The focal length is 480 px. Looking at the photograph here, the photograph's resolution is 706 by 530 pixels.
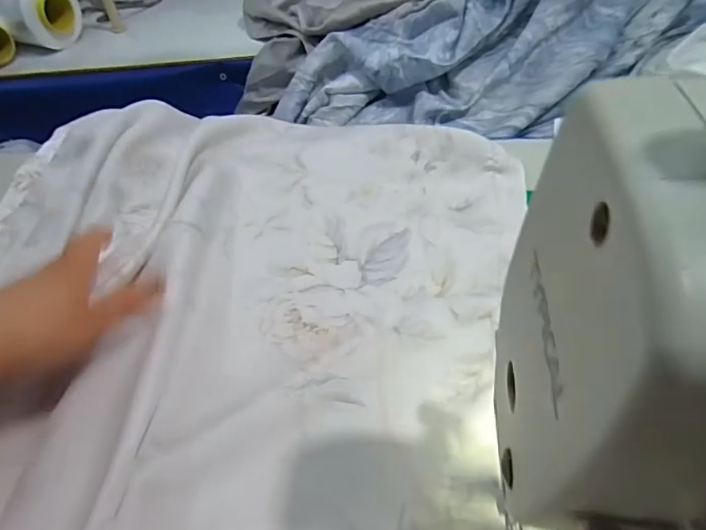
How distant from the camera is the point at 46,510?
0.238 meters

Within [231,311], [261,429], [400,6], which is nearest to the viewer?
[261,429]

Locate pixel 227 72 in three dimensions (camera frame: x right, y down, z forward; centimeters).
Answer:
(-16.6, -24.9, 62.2)

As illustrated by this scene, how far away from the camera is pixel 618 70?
525 mm

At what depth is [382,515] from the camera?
0.254 m

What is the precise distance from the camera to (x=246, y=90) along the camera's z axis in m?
0.609

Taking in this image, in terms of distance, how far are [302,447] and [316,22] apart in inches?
19.52

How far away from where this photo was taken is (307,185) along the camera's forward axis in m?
0.416

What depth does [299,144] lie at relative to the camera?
446mm

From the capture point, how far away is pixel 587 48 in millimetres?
511

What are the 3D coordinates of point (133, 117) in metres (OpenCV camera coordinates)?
(-0.227, -0.152, 0.477)

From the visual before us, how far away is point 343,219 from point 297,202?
0.140 feet

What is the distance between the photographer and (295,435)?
0.281 meters

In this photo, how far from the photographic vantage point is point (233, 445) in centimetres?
27.4

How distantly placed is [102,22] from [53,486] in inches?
30.39

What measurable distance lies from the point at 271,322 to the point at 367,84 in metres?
0.336

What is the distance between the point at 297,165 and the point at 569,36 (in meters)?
0.307

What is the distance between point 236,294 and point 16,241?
0.223m

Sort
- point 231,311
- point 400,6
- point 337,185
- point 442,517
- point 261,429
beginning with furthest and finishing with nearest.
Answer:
point 400,6 → point 337,185 → point 231,311 → point 261,429 → point 442,517

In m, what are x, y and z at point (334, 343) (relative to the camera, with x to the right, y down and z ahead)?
(-0.014, 0.053, 0.321)

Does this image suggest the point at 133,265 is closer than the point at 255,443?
No

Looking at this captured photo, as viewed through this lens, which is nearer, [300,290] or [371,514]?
[371,514]

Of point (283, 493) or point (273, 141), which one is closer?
point (283, 493)
